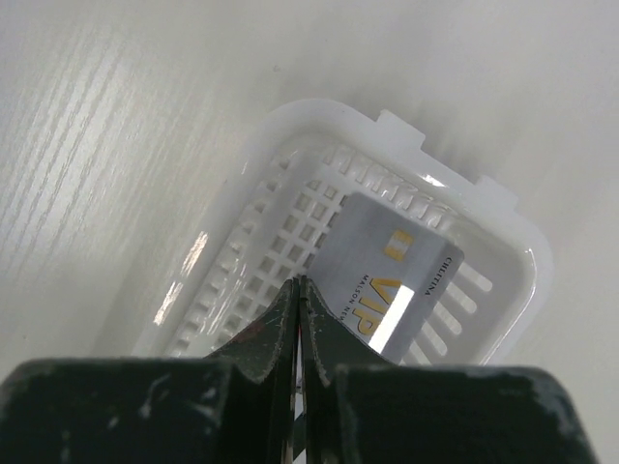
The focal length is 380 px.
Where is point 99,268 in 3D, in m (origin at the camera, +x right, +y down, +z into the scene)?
(-0.084, 0.013, 0.150)

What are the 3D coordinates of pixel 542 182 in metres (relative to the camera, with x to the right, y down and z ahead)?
(0.094, -0.021, 0.152)

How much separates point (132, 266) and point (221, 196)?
48mm

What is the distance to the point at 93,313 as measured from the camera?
0.15m

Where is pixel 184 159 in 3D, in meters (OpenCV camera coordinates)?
(-0.047, -0.028, 0.141)

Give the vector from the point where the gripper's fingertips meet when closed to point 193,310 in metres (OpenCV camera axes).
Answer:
(-0.042, 0.010, 0.001)

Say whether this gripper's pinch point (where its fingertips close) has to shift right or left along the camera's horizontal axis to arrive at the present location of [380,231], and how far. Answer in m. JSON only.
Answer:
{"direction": "right", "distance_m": 0.031}

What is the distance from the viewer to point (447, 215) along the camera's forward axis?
5.55 inches

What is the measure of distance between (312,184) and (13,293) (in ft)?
0.42

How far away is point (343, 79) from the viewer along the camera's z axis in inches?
5.38

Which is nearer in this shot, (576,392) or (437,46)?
(437,46)

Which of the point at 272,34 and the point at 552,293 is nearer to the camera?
the point at 272,34

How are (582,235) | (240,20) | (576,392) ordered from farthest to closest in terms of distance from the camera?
(576,392) → (582,235) → (240,20)

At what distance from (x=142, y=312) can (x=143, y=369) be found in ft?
0.45

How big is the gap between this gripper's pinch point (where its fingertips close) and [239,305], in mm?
25

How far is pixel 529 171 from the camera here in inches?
5.92

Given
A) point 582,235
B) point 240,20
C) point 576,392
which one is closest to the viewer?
point 240,20

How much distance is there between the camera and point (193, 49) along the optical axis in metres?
0.13

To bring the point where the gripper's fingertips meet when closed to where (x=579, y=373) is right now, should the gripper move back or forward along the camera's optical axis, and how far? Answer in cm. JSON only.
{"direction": "forward", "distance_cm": 3.0}

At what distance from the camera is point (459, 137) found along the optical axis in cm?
14.5

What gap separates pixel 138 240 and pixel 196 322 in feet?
0.13

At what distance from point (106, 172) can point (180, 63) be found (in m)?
0.05

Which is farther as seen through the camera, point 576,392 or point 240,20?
point 576,392

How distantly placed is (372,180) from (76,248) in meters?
0.12

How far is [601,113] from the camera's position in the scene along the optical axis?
0.15 meters

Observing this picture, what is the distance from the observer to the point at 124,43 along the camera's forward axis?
12.9 cm

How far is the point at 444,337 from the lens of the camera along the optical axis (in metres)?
0.15
